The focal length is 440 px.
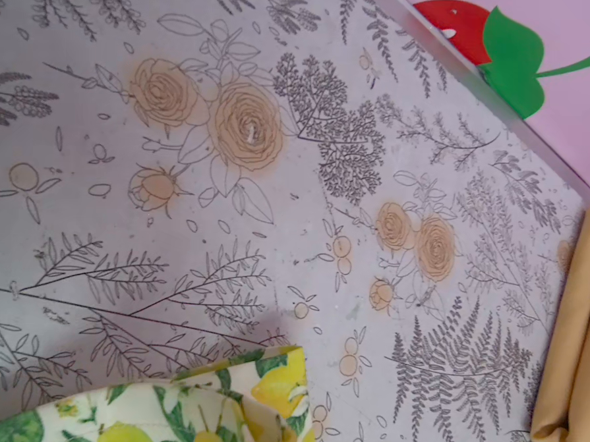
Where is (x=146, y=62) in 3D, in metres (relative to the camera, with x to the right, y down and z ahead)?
(-0.062, -0.060, 0.188)

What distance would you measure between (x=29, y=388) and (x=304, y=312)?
12.1cm

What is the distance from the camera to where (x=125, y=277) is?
0.17 m

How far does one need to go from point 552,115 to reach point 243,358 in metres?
0.32

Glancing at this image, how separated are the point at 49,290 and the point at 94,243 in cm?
2.2

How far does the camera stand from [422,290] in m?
0.27

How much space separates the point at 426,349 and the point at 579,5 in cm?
21.3

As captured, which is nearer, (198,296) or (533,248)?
(198,296)

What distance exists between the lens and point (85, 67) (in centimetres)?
17.5

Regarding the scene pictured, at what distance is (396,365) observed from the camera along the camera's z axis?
254 millimetres

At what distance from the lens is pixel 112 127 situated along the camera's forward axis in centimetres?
17.8

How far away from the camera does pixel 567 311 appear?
14.15 inches

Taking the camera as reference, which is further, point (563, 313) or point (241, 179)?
point (563, 313)

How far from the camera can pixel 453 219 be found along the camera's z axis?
295 mm

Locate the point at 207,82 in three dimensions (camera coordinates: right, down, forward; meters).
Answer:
(-0.039, -0.057, 0.203)

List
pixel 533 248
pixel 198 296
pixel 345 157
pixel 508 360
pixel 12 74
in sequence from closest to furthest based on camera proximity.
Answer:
pixel 12 74 → pixel 198 296 → pixel 345 157 → pixel 508 360 → pixel 533 248

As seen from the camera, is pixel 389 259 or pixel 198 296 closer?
pixel 198 296

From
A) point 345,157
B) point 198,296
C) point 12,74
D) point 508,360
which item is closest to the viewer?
point 12,74

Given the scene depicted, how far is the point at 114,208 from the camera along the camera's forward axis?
0.17m

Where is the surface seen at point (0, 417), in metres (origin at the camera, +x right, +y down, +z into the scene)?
(-0.101, 0.064, 0.147)

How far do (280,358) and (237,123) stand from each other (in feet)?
0.34

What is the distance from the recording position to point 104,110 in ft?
0.58

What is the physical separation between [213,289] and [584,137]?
36.0 centimetres
